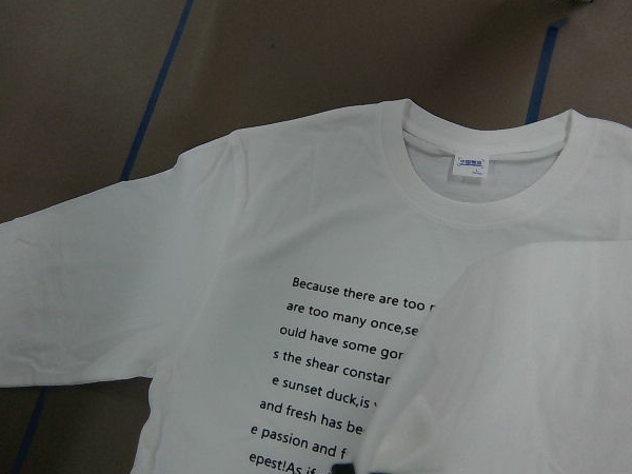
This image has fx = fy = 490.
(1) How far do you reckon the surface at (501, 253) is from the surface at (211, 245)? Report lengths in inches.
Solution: Somewhere around 10.7 in.
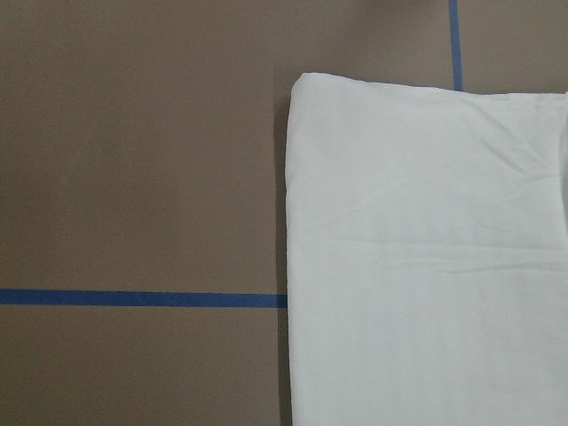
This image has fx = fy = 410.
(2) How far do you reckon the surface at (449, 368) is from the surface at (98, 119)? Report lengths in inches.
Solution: Somewhere around 13.2 in.
